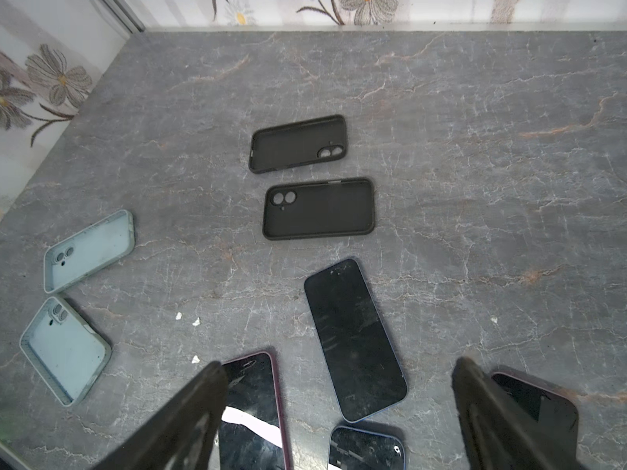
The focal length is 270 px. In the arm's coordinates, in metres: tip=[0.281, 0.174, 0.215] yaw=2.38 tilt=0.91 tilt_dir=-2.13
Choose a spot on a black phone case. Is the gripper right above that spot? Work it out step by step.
Black phone case: pixel (318, 208)
Going straight down, the gripper lands at: (382, 359)
Error right in the picture ≈ -0.074 m
Error up in the picture ≈ 0.173 m
Picture right, in the arm's axes = (cos(yaw), sin(yaw)) = (cos(2.38), sin(2.38)) = (-0.724, 0.690)
Picture up, in the arm's axes = (-sin(yaw), cos(yaw)) = (-0.690, -0.724)
Move = error right × picture right + error up × picture up = -0.074 × (-0.724, 0.690) + 0.173 × (-0.690, -0.724) = (-0.066, -0.176) m
New position = tip + move = (0.281, 0.174) + (-0.066, -0.176) = (0.215, -0.002) m
Distance to move = √((-0.066)² + (-0.176)²) = 0.188 m
Lined up (within 0.02 m)? 0.188 ≥ 0.02, so no
